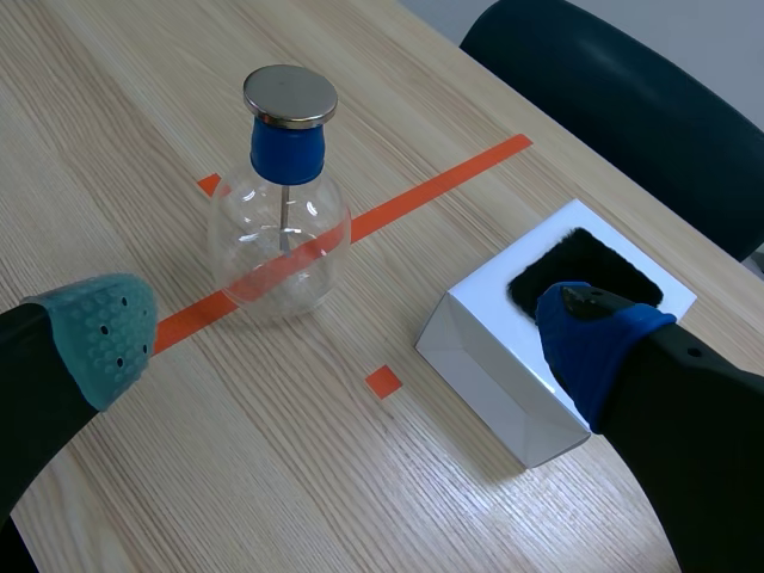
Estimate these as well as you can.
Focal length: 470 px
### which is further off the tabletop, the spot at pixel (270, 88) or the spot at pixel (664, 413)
It's the spot at pixel (664, 413).

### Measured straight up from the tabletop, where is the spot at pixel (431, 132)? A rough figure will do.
Its height is 0 centimetres.

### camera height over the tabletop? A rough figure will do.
The camera is at 30 centimetres.

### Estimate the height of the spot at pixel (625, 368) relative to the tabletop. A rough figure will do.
Its height is 23 centimetres.

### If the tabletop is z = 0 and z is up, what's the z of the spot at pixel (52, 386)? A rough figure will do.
Its height is 21 centimetres.

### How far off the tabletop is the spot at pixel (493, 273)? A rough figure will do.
It's 8 centimetres up.

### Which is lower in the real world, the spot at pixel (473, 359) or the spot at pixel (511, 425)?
It's the spot at pixel (511, 425).

